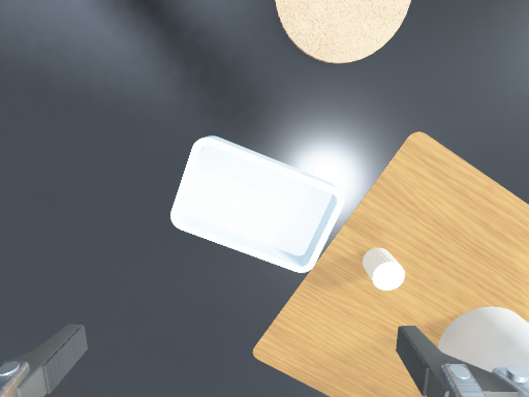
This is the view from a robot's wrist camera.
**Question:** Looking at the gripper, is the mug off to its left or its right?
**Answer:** Right

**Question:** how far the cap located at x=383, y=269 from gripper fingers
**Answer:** ~18.5 cm

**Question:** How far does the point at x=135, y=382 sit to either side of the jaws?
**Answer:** 13.2 cm to the left

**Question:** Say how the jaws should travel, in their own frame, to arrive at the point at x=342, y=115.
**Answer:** 7.1 cm to the right / 8.4 cm up / 16.8 cm forward

